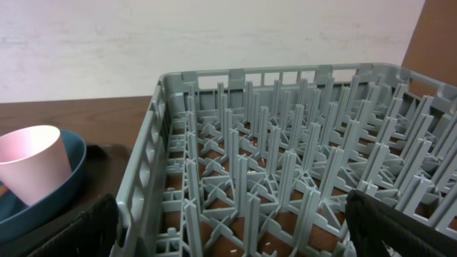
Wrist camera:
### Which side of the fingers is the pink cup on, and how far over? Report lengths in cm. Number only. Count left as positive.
+21.1

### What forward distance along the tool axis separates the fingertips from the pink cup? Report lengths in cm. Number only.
13.8

